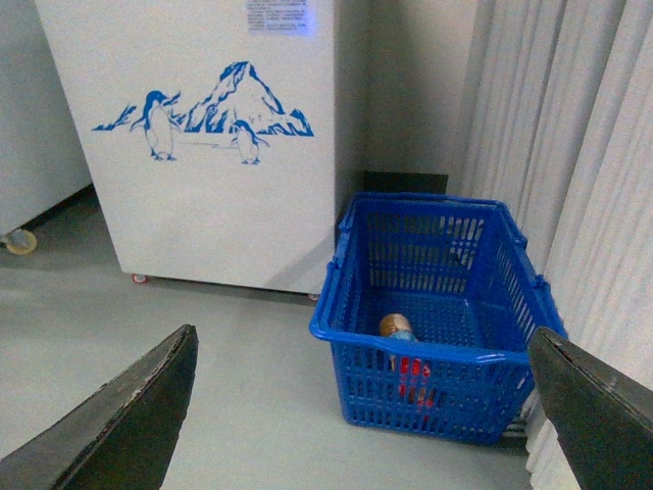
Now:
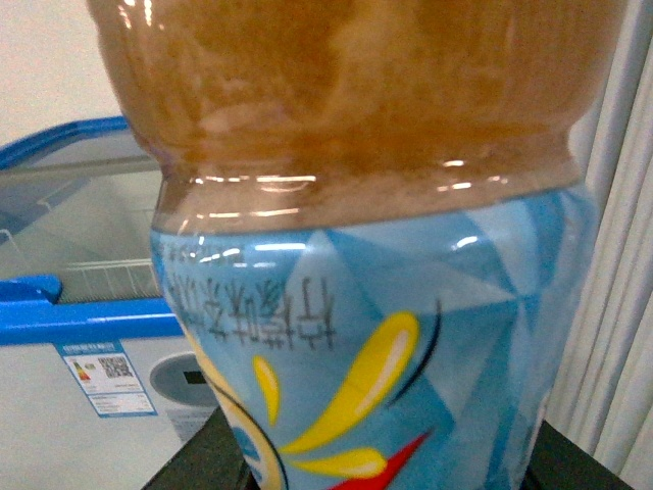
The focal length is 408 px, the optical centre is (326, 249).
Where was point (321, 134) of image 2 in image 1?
out of view
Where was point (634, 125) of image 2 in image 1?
out of view
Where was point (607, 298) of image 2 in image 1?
out of view
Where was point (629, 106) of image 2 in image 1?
out of view
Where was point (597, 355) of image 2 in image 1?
out of view
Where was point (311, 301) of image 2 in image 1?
out of view
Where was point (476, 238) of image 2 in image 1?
out of view
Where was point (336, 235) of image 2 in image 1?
out of view
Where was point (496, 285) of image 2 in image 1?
out of view
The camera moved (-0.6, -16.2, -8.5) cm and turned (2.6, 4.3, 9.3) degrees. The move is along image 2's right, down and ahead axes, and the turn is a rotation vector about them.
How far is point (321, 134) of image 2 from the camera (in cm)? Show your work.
In image 1: out of view, so can't triangulate
Depth ≈ 6.2 cm
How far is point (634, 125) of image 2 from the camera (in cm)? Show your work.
In image 1: out of view, so can't triangulate
Depth ≈ 36.8 cm
